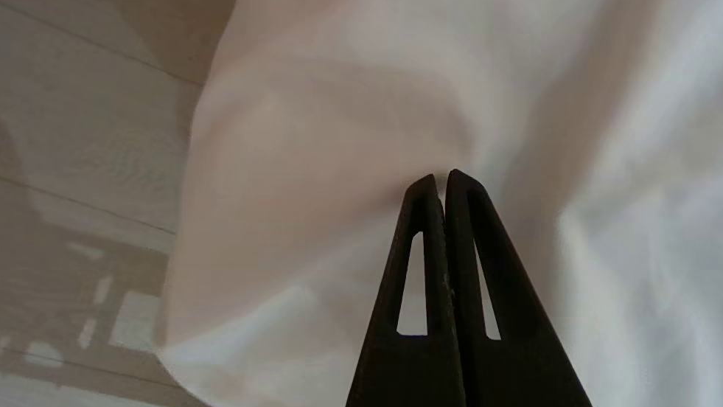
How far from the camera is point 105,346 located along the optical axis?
0.655 meters

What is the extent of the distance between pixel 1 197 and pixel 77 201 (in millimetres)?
79

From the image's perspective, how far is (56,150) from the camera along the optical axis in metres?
0.619

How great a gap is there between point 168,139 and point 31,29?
19.3 centimetres

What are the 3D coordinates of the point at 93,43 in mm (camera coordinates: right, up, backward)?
(-328, 196, -621)

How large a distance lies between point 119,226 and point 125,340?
152 millimetres

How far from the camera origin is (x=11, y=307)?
62.5cm

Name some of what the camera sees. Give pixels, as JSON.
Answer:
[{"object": "duvet", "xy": [665, 161]}]

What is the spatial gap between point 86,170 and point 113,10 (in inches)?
7.94

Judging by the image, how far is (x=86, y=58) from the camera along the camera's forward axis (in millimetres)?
620

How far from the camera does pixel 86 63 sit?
0.620 meters

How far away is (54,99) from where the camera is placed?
0.616m

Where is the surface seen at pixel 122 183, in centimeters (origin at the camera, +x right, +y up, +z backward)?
(-30.2, 2.5, -63.8)

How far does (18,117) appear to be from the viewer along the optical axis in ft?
1.995

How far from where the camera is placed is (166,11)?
63.9cm
